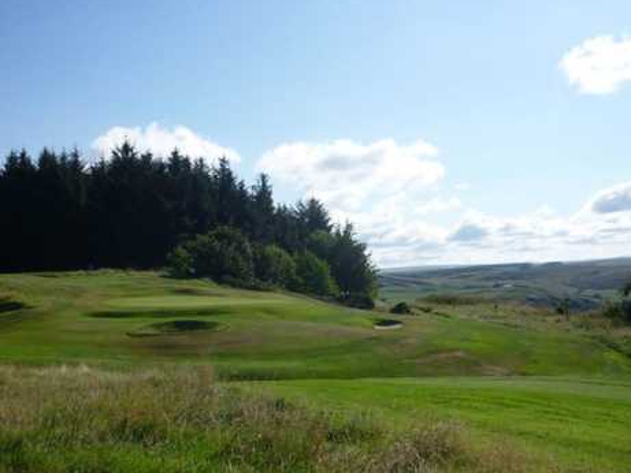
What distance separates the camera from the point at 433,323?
51533 mm

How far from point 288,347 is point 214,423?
2508cm

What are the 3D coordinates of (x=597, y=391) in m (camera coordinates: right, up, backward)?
(9.34, -5.16, -23.56)

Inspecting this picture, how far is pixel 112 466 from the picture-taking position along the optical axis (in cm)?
853

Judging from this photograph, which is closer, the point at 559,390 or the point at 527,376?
the point at 559,390

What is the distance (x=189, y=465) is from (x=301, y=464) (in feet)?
4.76

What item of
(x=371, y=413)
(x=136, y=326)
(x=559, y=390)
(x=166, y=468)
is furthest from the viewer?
(x=136, y=326)

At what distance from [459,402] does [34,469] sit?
13161mm

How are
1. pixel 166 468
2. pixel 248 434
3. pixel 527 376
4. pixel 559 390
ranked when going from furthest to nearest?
pixel 527 376, pixel 559 390, pixel 248 434, pixel 166 468

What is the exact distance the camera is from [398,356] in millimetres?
35385

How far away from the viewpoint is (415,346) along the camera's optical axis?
3803 centimetres

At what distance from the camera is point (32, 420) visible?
10424 millimetres

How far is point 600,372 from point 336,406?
26.3m

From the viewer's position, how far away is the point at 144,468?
836 centimetres

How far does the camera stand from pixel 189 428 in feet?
33.6

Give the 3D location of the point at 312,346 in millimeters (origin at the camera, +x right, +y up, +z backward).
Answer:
(-153, -5695, -36006)

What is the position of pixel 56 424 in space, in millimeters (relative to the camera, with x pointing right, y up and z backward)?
(-3902, -2840, -10341)

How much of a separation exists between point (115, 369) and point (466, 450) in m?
16.7

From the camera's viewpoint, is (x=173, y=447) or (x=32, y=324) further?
(x=32, y=324)

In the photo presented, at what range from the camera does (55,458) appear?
28.9 ft

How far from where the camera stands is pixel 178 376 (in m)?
14.5

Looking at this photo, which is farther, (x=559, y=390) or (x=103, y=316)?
(x=103, y=316)

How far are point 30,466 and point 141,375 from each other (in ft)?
22.5
